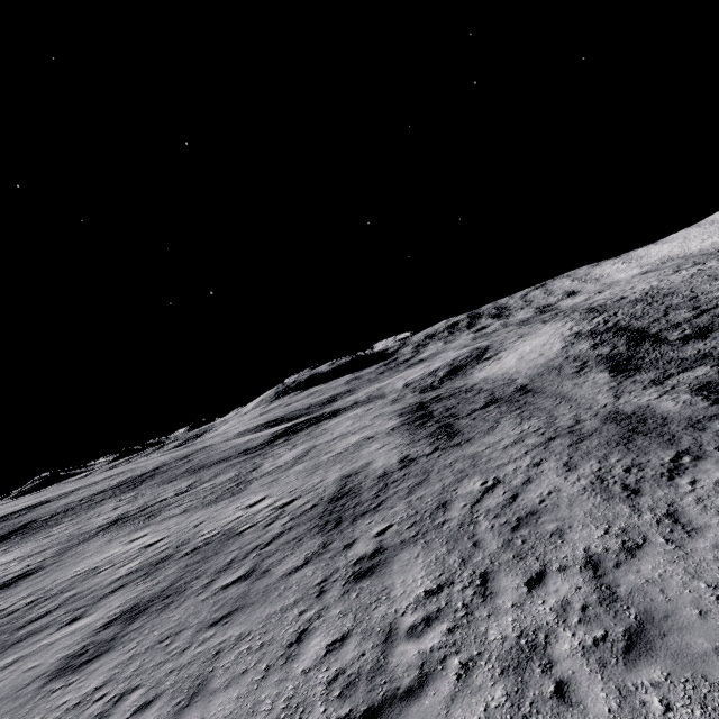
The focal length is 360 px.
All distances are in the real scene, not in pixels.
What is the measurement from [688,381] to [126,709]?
22523mm

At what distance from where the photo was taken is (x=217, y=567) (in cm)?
1305

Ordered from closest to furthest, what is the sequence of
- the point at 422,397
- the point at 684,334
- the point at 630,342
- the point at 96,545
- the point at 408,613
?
1. the point at 408,613
2. the point at 96,545
3. the point at 684,334
4. the point at 630,342
5. the point at 422,397

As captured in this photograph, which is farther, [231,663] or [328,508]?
[328,508]

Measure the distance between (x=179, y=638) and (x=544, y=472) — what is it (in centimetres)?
1148

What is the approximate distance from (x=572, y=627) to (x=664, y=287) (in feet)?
173

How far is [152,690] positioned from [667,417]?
1704 cm

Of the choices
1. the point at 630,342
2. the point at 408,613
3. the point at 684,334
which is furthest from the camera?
the point at 630,342

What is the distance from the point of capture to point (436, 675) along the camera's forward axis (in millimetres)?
5727

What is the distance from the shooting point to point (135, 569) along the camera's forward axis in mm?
16078

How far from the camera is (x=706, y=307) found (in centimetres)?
2852

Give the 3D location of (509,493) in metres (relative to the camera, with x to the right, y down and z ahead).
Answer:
(4.59, 4.11, 11.00)

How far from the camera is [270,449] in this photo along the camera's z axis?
3675 centimetres

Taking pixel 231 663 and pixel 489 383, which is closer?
pixel 231 663

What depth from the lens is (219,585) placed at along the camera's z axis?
11531 mm

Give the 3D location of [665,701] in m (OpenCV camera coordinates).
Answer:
(3.71, 4.15, 4.36)

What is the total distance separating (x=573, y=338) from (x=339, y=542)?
3317 centimetres

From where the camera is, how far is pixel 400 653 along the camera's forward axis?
6.40m

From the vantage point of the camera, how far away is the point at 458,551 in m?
8.96

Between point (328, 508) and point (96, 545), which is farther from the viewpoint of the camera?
point (96, 545)

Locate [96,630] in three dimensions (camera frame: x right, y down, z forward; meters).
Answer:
(-8.37, 8.62, 11.42)

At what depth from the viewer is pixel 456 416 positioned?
23688 millimetres

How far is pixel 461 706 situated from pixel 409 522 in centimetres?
623
